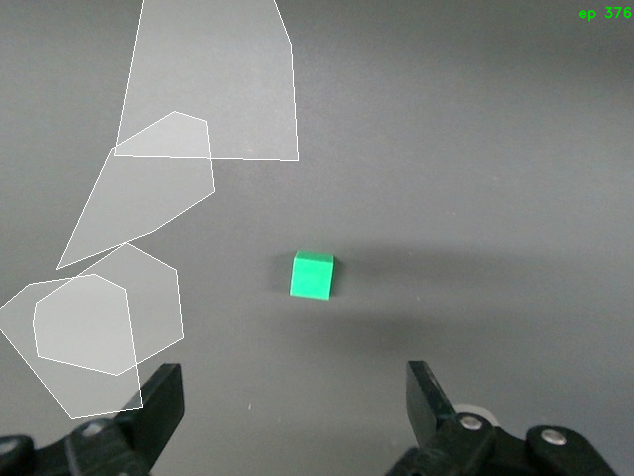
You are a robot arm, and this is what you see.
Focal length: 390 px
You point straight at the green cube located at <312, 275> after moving 3 mm to the right and 17 mm up.
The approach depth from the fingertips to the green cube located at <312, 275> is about 182 mm.
